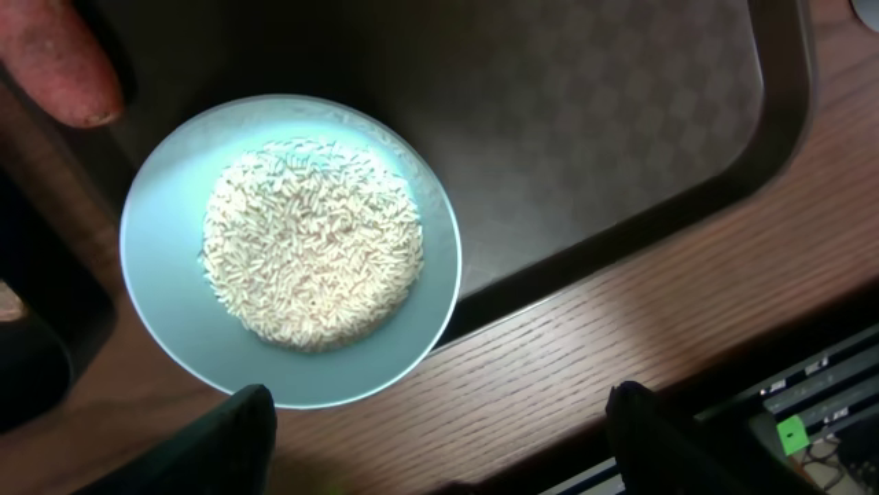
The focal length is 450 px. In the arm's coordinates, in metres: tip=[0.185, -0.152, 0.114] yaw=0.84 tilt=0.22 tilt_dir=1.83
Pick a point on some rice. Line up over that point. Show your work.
Rice: at (312, 259)
Where the gripper would land: (410, 257)
Gap right in the image ≈ -0.042 m
Gap up in the image ≈ 0.002 m
Image right, in the arm's axes = (cos(yaw), sin(yaw)) = (cos(0.84), sin(0.84)) = (0.667, 0.745)
Image up, in the arm's axes = (-sin(yaw), cos(yaw)) = (-0.745, 0.667)
Move = gap right · image right + gap up · image up = -0.042 · (0.667, 0.745) + 0.002 · (-0.745, 0.667) = (-0.030, -0.030) m
Target = tip + move = (0.185, -0.152) + (-0.030, -0.030) = (0.155, -0.182) m
Length of the move = √((-0.030)² + (-0.030)²) = 0.042 m
Already lined up (within 0.02 m)? 0.042 ≥ 0.02, so no
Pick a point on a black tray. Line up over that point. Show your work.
Black tray: at (602, 116)
Where the gripper would land: (410, 257)
Gap right in the image ≈ 0.088 m
Gap up in the image ≈ 0.063 m
Image right, in the arm's axes = (cos(yaw), sin(yaw)) = (cos(0.84), sin(0.84)) = (0.667, 0.745)
Image up, in the arm's axes = (-sin(yaw), cos(yaw)) = (-0.745, 0.667)
Move = gap right · image right + gap up · image up = 0.088 · (0.667, 0.745) + 0.063 · (-0.745, 0.667) = (0.012, 0.108) m
Target = tip + move = (0.185, -0.152) + (0.012, 0.108) = (0.197, -0.044) m
Length of the move = √(0.012² + 0.108²) = 0.109 m
Already lined up (within 0.02 m)? 0.109 ≥ 0.02, so no
